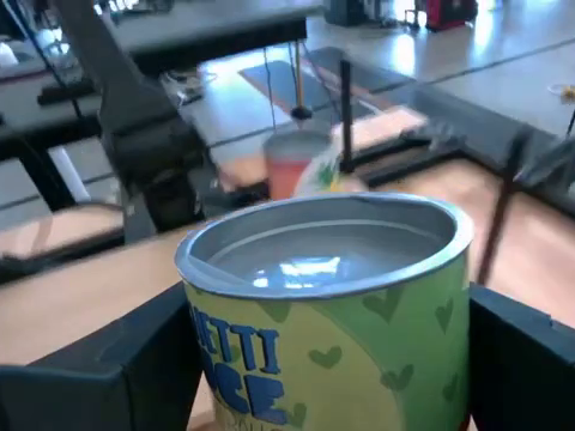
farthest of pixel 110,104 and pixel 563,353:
pixel 110,104
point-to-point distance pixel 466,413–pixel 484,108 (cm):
278
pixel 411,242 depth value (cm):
9
